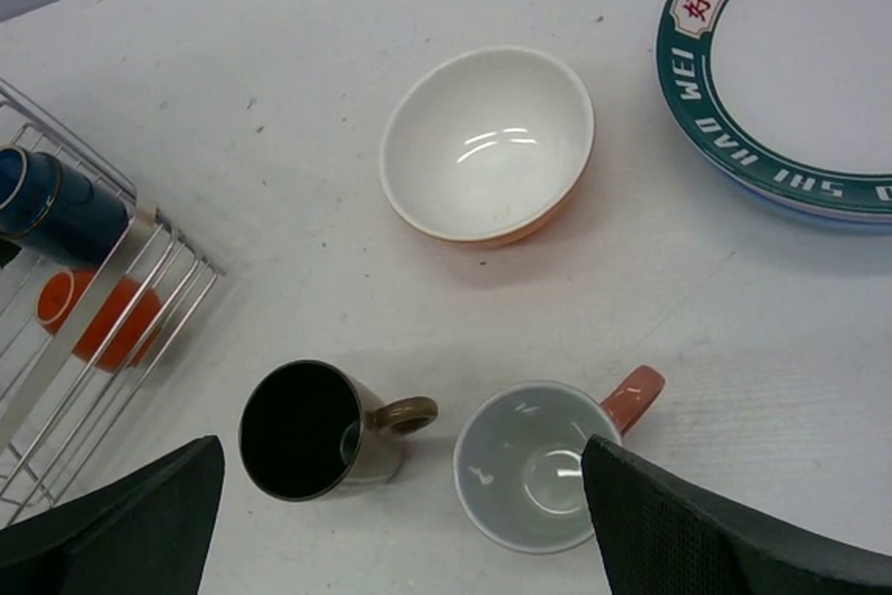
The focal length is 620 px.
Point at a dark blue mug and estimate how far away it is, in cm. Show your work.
Position in the image: (41, 204)
Endpoints: (23, 244), (70, 168)
Apparent size = √((70 - 23)² + (244 - 168)²) = 89 px
Physical size ≈ 5.9 cm
Depth = focal length × physical size / apparent size = 620 × 5.9 / 89 = 41.1 cm
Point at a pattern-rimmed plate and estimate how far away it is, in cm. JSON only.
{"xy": [775, 82], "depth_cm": 30.6}
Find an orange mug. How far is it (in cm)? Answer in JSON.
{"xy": [63, 290], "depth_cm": 37.7}
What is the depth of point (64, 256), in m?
0.425
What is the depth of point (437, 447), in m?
0.351
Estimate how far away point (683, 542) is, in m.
0.096
